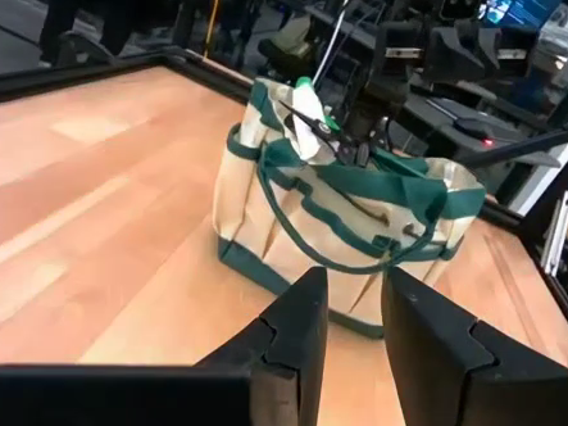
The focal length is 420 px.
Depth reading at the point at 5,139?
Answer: 39.2 cm
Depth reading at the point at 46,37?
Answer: 234.4 cm
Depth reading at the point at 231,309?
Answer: 32.2 cm
